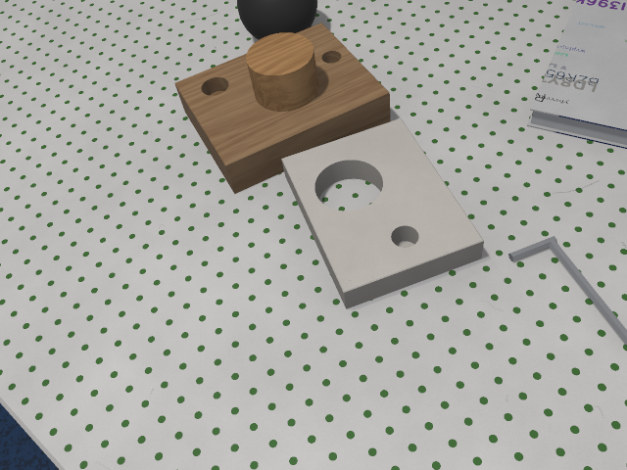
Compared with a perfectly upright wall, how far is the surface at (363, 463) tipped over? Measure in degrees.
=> 90
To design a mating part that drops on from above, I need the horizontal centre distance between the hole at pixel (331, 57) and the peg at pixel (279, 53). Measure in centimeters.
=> 4.0
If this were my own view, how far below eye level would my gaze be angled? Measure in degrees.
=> 52
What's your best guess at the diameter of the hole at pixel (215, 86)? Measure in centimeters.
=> 1.8
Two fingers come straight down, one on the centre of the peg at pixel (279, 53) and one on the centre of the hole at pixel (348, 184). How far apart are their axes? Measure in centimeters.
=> 8.4
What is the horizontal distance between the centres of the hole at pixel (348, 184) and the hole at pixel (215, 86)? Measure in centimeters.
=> 11.9
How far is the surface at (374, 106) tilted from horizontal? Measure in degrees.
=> 90
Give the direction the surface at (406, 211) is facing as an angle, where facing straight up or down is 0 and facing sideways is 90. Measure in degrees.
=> 0
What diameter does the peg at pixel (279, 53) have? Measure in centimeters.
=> 4.1
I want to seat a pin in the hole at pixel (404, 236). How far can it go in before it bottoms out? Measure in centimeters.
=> 1.4
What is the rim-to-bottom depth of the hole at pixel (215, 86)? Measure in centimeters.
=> 1.2
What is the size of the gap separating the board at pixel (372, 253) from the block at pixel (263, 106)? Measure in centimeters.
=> 0.4
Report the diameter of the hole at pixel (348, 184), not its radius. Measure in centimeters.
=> 3.8
